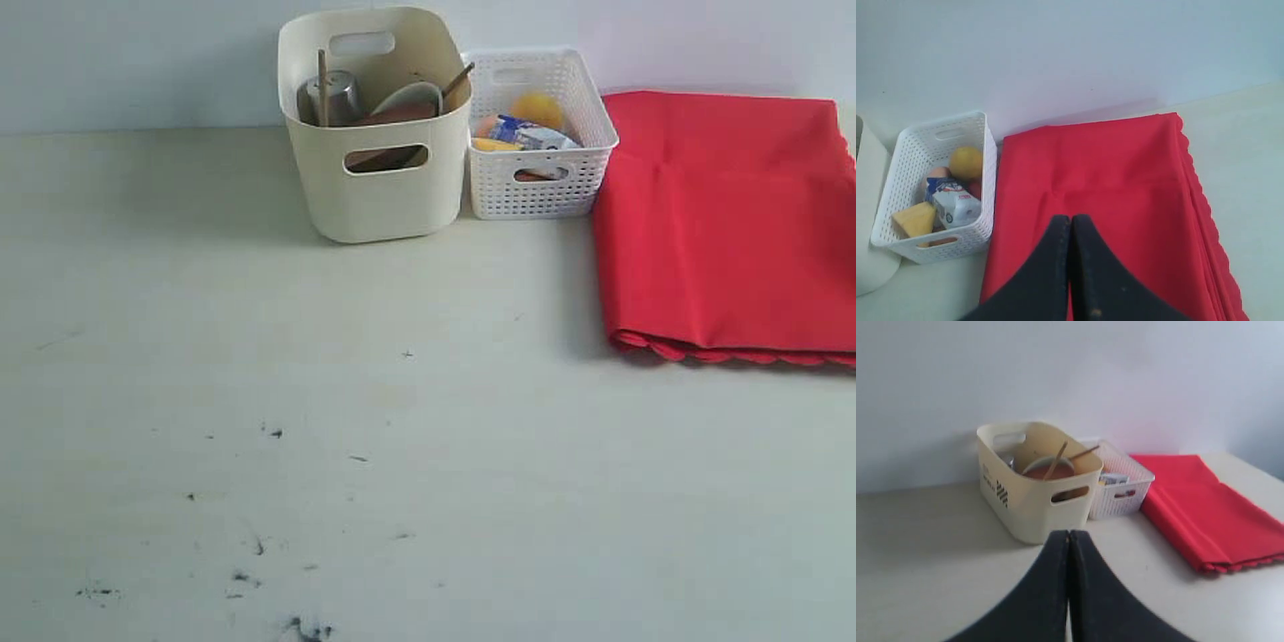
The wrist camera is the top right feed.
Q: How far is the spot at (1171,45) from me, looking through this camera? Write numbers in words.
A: fifty centimetres
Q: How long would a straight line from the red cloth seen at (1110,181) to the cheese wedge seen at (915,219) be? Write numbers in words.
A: twenty-eight centimetres
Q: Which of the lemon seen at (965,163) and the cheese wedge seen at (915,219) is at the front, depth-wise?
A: the cheese wedge
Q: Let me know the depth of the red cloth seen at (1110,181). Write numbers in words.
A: fifty centimetres
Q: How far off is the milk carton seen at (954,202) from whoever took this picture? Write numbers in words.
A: forty-four centimetres
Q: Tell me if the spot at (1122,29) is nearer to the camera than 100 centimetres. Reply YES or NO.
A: YES
